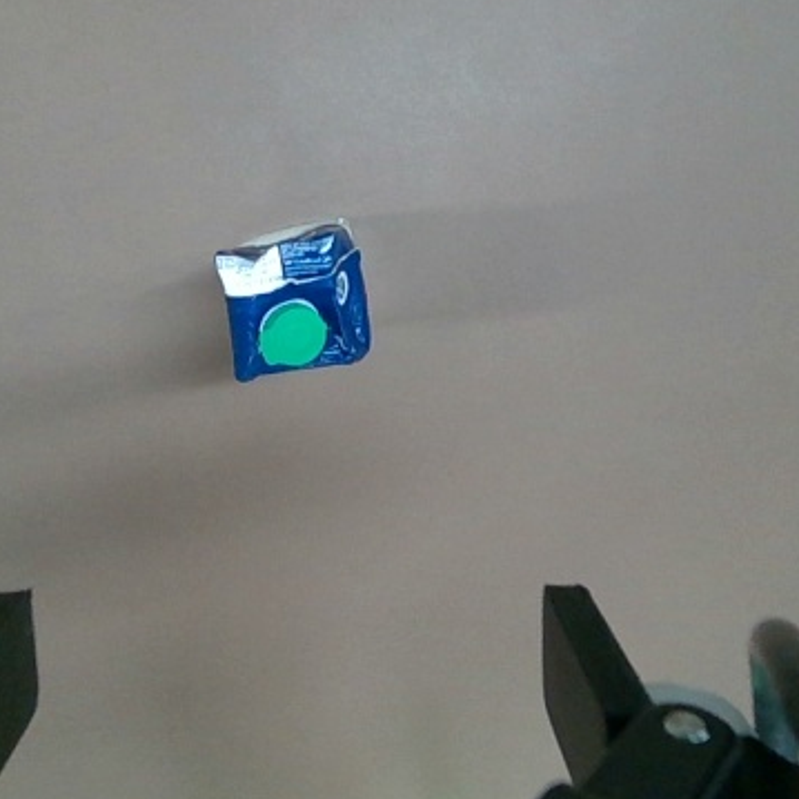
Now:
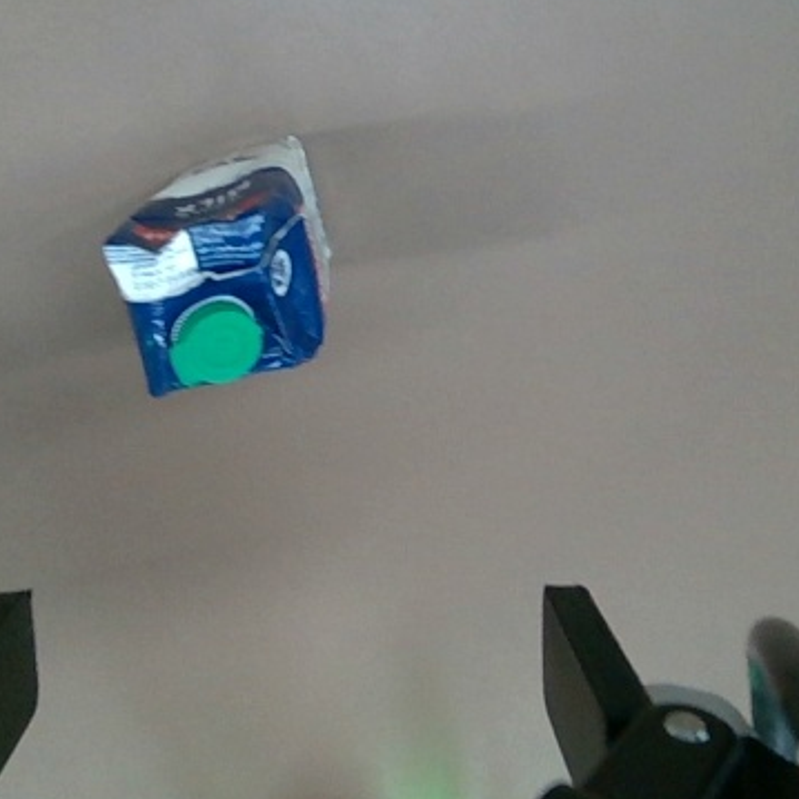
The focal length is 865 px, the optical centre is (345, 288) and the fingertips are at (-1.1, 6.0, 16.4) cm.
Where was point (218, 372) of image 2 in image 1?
[293, 357]
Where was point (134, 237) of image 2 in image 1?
[236, 252]
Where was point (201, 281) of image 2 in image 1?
[285, 284]
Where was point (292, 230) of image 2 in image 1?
[351, 257]
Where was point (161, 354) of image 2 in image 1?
[251, 338]
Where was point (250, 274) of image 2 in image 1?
[321, 281]
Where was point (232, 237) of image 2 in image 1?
[311, 251]
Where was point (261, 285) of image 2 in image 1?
[329, 290]
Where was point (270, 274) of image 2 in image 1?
[335, 286]
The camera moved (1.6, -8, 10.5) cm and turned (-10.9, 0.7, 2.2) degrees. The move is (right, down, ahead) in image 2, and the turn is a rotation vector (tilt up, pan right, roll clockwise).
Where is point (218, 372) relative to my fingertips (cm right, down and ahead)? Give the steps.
Same point in image 1: (293, 357)
Lens distortion: small
Without the rotation = (293, 357) rotated by (10.9, -0.7, -2.2) degrees = (282, 194)
Disparity in y = 194 − 372 = -178 px
Pixels from centre = 194 − 288 = -94 px
Depth = (focal length × move down − pixels from centre × move ahead) / disparity = (865 × (-8) − (-94) × 10.5) / (-178) = (-6920 − (-987)) / (-178) = -5933 / (-178) = 33.3 cm
Right of the camera = (x − centre x) × depth / focal length = (218 − 345) × 33.3 / 865 = -4.9 cm
Down from the camera = (y − centre y) × depth / focal length = (372 − 288) × 33.3 / 865 = 3.2 cm
Offset = (right, down, depth) − fingertips = (-4.9, 3.2, 33.3) − (-1.1, 6.0, 16.4) = (-3.8, -2.8, 16.9) cm
If I closed now, would that point be between the fingertips? no
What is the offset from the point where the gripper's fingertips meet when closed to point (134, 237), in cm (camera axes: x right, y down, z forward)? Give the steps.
Same point in image 1: (236, 252)
Lens distortion: small
Without the rotation = (236, 252) rotated by (10.9, -0.7, -2.2) degrees = (218, 88)
Disparity in y = 88 − 237 = -149 px
Pixels from centre = 88 − 288 = -200 px
Depth = (focal length × move down − pixels from centre × move ahead) / disparity = (865 × (-8) − (-200) × 10.5) / (-149) = (-6920 − (-2100)) / (-149) = -4820 / (-149) = 32.3 cm
Right of the camera = (x − centre x) × depth / focal length = (134 − 345) × 32.3 / 865 = -7.9 cm
Down from the camera = (y − centre y) × depth / focal length = (237 − 288) × 32.3 / 865 = -1.9 cm
Offset = (right, down, depth) − fingertips = (-7.9, -1.9, 32.3) − (-1.1, 6.0, 16.4) = (-6.8, -7.9, 15.9) cm
If I closed now, would that point be between the fingertips? no
